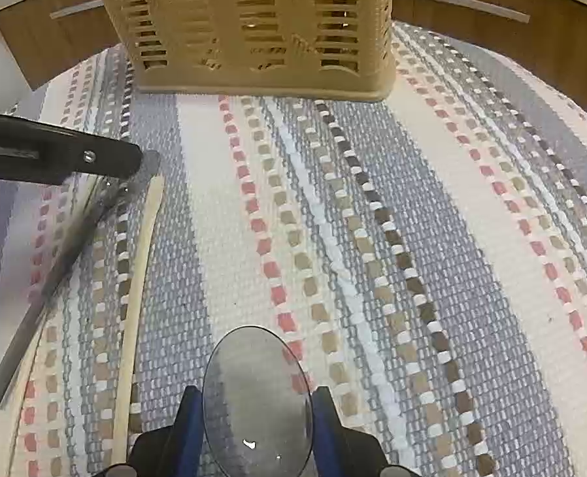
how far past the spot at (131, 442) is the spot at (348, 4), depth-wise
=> 6 centimetres
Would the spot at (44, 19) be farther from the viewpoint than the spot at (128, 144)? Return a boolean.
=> true
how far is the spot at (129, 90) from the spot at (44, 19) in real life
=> 39 centimetres
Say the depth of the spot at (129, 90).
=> 28 centimetres
